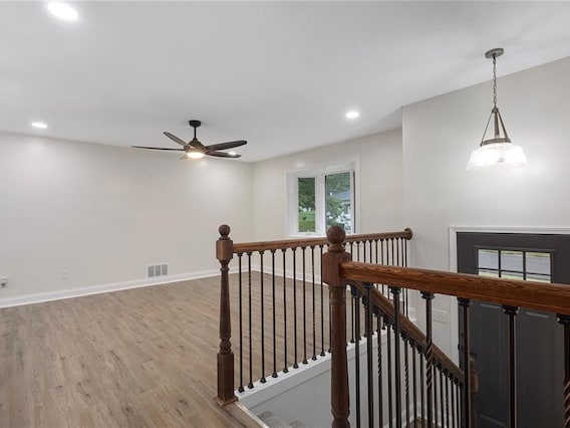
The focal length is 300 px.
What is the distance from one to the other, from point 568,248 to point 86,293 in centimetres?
612

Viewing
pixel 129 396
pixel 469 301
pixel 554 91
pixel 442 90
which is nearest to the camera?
pixel 469 301

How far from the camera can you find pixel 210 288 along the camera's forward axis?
5151 millimetres

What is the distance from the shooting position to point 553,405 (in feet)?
7.98

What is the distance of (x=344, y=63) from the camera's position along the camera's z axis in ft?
8.33

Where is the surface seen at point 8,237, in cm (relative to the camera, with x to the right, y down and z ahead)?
(-397, 34, 433)

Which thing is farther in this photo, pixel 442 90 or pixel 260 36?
pixel 442 90

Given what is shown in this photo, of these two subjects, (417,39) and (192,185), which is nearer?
(417,39)

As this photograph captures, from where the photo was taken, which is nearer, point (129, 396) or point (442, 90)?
point (129, 396)

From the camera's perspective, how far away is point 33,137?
14.9 ft

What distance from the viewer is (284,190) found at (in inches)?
245

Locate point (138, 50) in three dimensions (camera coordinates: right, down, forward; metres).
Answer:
(-1.13, -1.26, 2.32)

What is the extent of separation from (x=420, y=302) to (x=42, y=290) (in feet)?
17.5

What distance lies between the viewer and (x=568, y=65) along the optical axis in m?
2.44

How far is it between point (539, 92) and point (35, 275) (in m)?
6.57

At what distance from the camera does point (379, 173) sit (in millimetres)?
4574

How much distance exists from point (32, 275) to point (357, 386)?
203 inches

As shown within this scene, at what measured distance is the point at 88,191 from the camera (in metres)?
4.94

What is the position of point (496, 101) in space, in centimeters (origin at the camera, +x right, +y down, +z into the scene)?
(201, -106, 280)

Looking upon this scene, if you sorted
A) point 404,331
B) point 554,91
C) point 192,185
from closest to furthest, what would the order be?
1. point 404,331
2. point 554,91
3. point 192,185

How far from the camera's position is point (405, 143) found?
11.6ft

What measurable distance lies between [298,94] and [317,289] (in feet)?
10.7

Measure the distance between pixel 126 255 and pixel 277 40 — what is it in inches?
181
